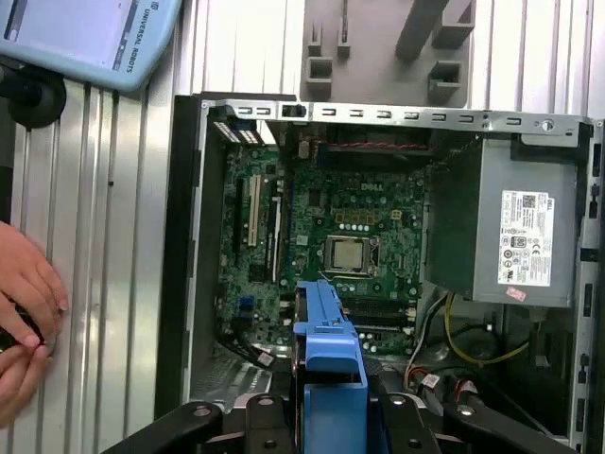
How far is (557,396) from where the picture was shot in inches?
12.71

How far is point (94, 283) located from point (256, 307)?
0.228 meters

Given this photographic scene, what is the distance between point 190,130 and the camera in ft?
1.020

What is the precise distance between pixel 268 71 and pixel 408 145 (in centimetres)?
24.9

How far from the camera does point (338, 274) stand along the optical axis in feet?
1.516

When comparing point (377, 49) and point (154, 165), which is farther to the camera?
point (154, 165)

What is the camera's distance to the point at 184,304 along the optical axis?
12.39 inches

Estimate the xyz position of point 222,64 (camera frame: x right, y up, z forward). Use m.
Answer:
(-0.102, 0.218, 0.484)

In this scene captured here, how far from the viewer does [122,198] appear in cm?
50.0

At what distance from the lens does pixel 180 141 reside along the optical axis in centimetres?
31.0

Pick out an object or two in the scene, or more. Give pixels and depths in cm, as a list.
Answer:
- white sticker (505, 227): 31.4 cm
- motherboard (332, 227): 46.6 cm

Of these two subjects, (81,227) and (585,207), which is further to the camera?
(81,227)

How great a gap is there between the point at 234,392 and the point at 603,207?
0.360 meters

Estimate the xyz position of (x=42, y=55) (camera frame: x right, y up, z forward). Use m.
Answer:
(-0.326, 0.223, 0.466)

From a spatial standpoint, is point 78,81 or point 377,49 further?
point 78,81

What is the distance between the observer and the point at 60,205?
1.645 ft

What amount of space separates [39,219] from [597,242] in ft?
2.064

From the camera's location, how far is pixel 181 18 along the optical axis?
49.1 centimetres
